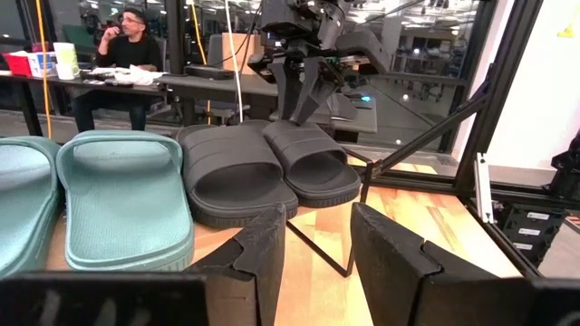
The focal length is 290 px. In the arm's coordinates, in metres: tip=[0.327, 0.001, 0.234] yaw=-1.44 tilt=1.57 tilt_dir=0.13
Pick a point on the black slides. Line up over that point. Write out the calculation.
Black slides: pixel (271, 167)
Where the gripper would land: below the image
Offset right in the image ≈ -0.028 m
Offset up in the image ≈ 0.172 m
Image right, in the arm's axes = (cos(yaw), sin(yaw)) = (cos(-1.44), sin(-1.44)) = (0.130, -0.991)
Image up, in the arm's axes = (-sin(yaw), cos(yaw)) = (0.991, 0.130)
Move = offset right * image right + offset up * image up = -0.028 * (0.130, -0.991) + 0.172 * (0.991, 0.130) = (0.167, 0.050) m
Target = tip + move = (0.327, 0.001) + (0.167, 0.050) = (0.494, 0.051) m
Length of the move = sqrt(0.167^2 + 0.050^2) = 0.174 m
Lined up before moving (within 0.02 m)? 0.174 >= 0.02, so no
